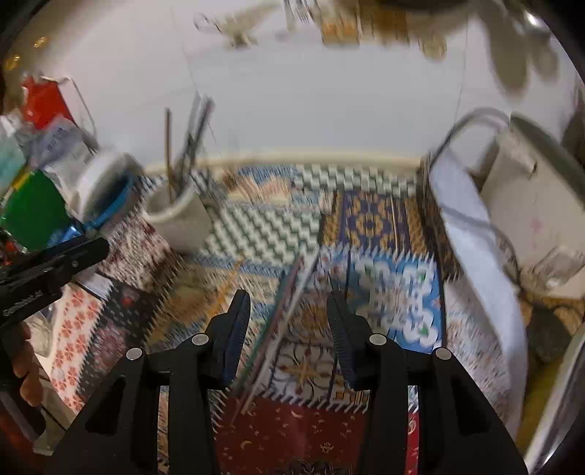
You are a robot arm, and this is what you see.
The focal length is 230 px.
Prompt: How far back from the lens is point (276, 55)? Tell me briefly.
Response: Seen from the camera, point (276, 55) lies at a depth of 246 mm.

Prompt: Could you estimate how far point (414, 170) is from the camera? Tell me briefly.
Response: Point (414, 170) has a depth from the camera of 344 mm.

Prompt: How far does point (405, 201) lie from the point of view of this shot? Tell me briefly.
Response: Seen from the camera, point (405, 201) lies at a depth of 343 mm.

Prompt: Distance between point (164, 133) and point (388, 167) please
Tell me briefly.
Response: The distance of point (164, 133) from point (388, 167) is about 450 mm.

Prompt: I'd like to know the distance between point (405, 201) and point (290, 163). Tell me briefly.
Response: The estimated distance from point (290, 163) to point (405, 201) is 217 mm.

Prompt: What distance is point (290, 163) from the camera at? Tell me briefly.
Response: The range from the camera to point (290, 163) is 398 mm.

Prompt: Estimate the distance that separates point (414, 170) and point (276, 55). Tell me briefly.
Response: The segment joining point (414, 170) and point (276, 55) has a length of 300 mm.

